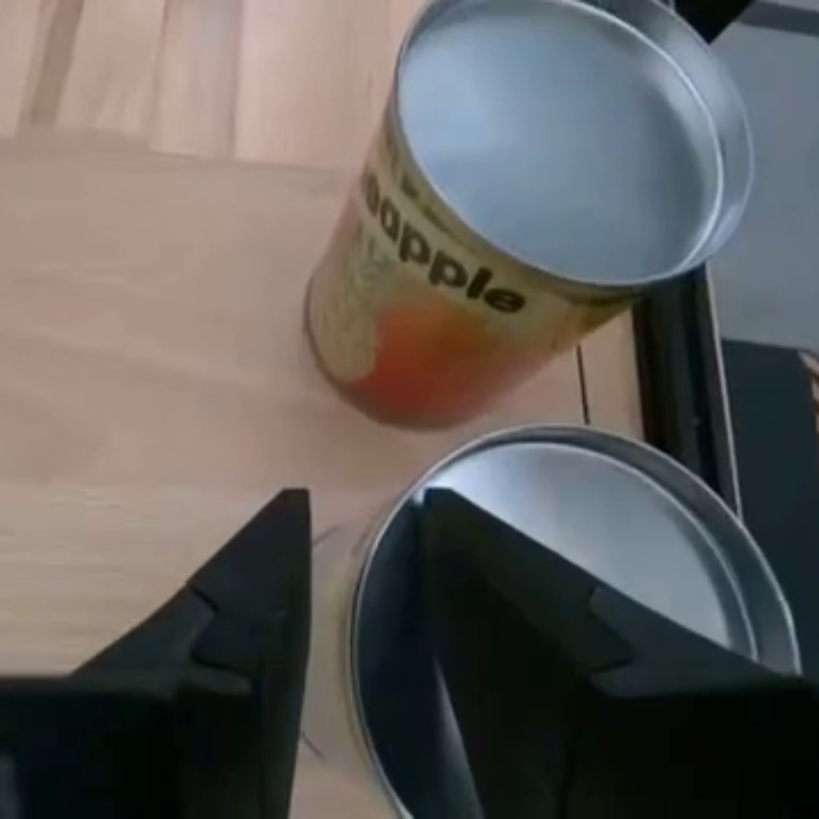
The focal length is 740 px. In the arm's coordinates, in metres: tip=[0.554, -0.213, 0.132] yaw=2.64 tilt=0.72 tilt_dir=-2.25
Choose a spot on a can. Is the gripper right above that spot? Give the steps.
Can: pixel (549, 192)
Going straight down, the gripper lands at: (377, 532)
Gap right in the image: about 0.032 m
Gap up in the image: about 0.062 m
Image right, in the arm's axes = (cos(yaw), sin(yaw)) = (cos(2.64), sin(2.64)) = (-0.877, 0.481)
Image up, in the arm's axes = (-sin(yaw), cos(yaw)) = (-0.481, -0.877)
Move = gap right * image right + gap up * image up = 0.032 * (-0.877, 0.481) + 0.062 * (-0.481, -0.877) = (-0.058, -0.039) m
Goal = tip + move = (0.554, -0.213) + (-0.058, -0.039) = (0.496, -0.252) m
Distance to move = sqrt((-0.058)^2 + (-0.039)^2) = 0.070 m
Lined up (within 0.02 m)? 0.070 >= 0.02, so no
